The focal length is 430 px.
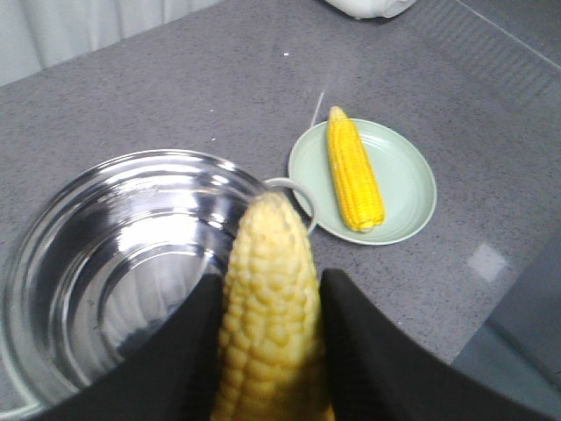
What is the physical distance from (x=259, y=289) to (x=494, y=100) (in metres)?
0.734

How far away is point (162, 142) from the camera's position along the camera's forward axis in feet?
1.867

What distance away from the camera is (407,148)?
599 millimetres

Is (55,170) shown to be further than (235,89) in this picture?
No

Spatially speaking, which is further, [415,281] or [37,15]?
[37,15]

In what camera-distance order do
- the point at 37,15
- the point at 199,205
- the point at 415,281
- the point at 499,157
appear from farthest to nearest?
the point at 499,157 > the point at 37,15 > the point at 415,281 > the point at 199,205

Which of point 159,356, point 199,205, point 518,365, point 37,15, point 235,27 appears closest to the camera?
point 159,356

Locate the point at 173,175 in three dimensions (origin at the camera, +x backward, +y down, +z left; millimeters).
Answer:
(-402, -12, 93)

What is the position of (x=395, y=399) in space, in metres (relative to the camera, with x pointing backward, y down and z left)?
(-0.063, 0.030, -0.018)

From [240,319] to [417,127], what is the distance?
1.996 feet

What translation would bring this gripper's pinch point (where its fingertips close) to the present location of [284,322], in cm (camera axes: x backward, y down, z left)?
(1.5, 0.2, -0.3)

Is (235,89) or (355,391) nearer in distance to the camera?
(355,391)

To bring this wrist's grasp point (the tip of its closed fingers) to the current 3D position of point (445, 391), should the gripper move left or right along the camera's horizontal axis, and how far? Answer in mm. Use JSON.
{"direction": "right", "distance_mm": 25}

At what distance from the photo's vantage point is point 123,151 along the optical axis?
552 mm

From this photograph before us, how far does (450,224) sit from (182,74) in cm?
43.2

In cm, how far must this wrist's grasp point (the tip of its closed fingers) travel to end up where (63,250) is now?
30.7

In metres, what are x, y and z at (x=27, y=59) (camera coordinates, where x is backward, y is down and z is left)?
(-0.577, -0.172, 0.325)

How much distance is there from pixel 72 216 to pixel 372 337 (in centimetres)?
33.9

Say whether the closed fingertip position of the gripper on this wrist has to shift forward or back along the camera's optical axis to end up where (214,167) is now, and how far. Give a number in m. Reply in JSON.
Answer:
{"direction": "forward", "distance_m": 0.283}

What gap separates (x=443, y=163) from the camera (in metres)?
0.626

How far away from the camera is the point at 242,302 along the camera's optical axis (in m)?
0.108

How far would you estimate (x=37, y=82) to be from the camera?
0.591m

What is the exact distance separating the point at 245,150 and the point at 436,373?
0.522m

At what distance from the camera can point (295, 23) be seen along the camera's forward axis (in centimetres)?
74.9

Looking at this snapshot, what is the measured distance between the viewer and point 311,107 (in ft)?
2.121

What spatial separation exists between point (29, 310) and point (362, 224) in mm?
346

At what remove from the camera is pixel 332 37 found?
0.744 m
